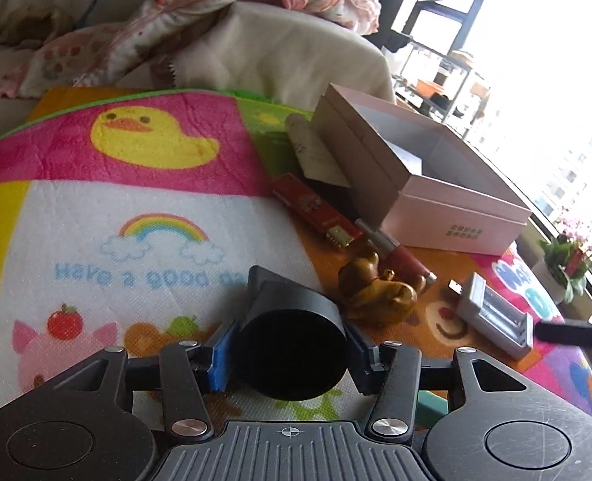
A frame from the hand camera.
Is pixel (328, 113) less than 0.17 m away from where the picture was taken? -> no
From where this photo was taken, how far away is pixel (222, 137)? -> 0.324 m
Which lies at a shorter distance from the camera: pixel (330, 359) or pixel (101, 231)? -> pixel (330, 359)
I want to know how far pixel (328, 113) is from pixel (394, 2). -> 0.902 m
